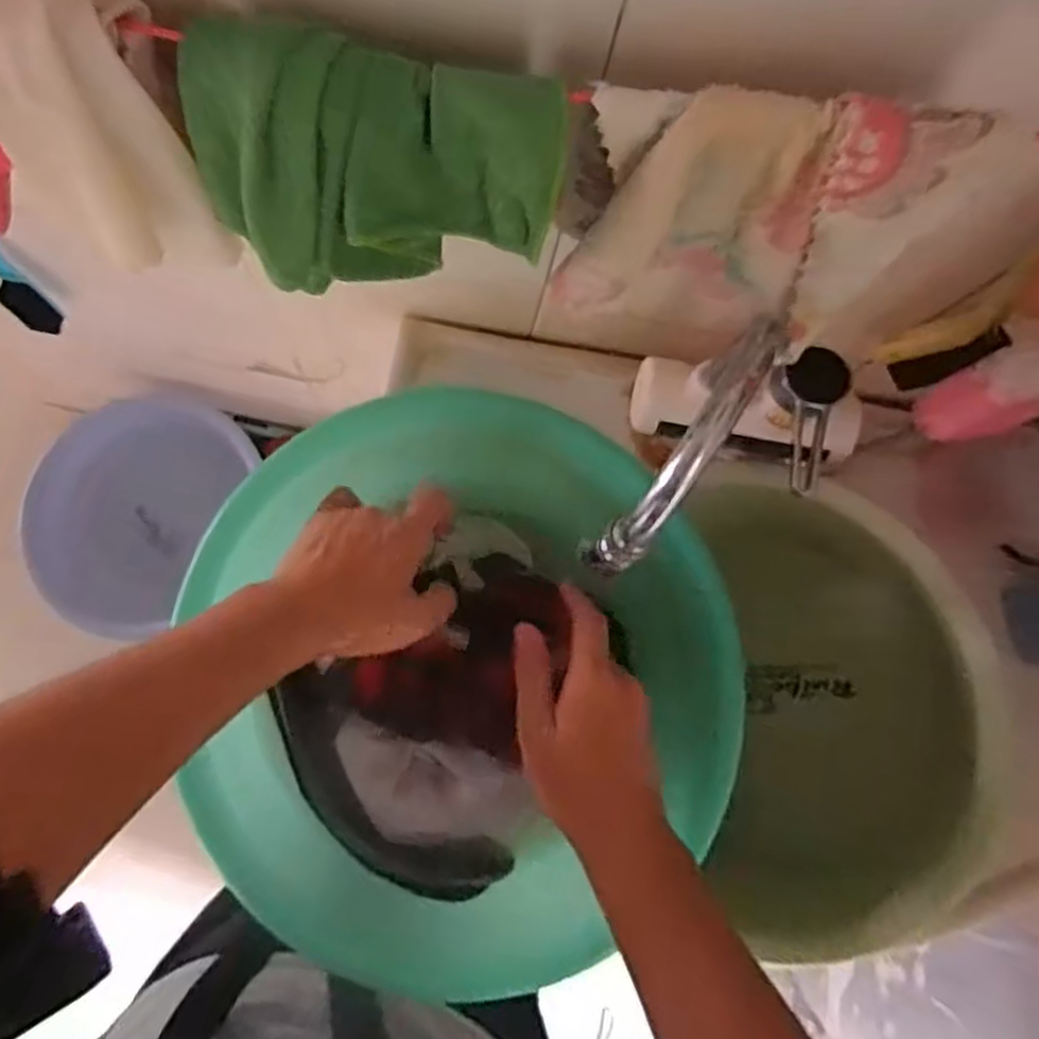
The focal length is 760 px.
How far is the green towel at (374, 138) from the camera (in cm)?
36.1
